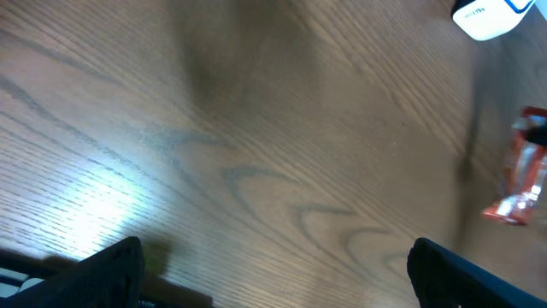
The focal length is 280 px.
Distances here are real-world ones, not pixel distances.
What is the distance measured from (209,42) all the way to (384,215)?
369 millimetres

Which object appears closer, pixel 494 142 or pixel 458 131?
pixel 458 131

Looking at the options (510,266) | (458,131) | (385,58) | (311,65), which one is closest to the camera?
(311,65)

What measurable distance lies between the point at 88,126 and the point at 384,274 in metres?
0.484

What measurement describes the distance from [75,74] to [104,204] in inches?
5.51

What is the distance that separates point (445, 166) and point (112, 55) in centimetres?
53.7

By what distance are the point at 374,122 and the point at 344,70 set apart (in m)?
0.094

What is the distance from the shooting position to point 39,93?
0.272 meters

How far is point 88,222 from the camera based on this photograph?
30.1 cm

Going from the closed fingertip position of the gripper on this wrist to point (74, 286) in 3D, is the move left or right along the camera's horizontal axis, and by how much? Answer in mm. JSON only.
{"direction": "left", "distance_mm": 46}

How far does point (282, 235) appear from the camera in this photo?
15.38 inches

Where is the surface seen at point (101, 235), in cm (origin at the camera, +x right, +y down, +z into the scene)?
(-19.4, 9.0, 30.7)

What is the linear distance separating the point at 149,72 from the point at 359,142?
29.9 cm

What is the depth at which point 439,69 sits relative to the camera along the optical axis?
464 millimetres

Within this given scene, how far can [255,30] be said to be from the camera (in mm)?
343

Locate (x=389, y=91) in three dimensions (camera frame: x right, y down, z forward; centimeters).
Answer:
(17.8, -9.9, 43.0)

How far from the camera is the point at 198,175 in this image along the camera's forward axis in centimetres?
33.8

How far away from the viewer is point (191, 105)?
1.070 feet

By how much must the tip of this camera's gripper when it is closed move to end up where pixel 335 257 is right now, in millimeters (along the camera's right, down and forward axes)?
(95, 126, 334)

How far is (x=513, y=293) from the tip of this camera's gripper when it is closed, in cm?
6.4

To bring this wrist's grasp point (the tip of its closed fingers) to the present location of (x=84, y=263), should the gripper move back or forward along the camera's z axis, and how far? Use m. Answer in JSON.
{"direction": "back", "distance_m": 0.024}

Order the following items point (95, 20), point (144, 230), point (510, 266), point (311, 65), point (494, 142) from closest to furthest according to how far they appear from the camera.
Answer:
1. point (95, 20)
2. point (144, 230)
3. point (311, 65)
4. point (494, 142)
5. point (510, 266)

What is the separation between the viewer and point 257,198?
1.215 ft

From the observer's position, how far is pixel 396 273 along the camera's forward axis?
1.583 feet

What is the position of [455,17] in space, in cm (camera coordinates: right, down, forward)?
(30.0, -22.7, 45.5)

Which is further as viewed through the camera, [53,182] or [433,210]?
[433,210]

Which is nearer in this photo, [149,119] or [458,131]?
[149,119]
